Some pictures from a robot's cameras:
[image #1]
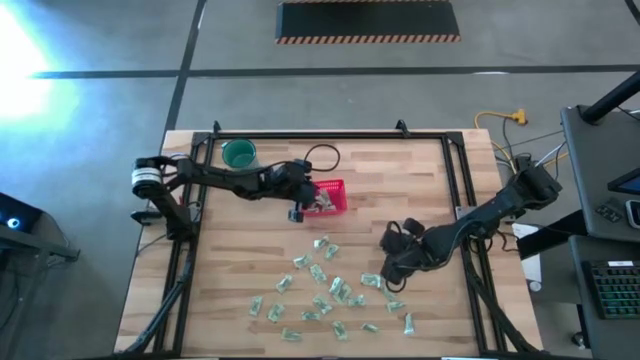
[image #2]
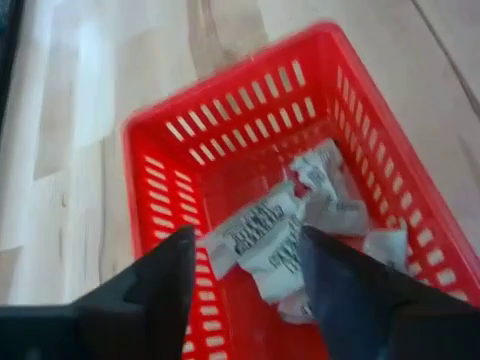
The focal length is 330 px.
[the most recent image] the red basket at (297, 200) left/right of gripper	right
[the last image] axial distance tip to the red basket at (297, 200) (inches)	2
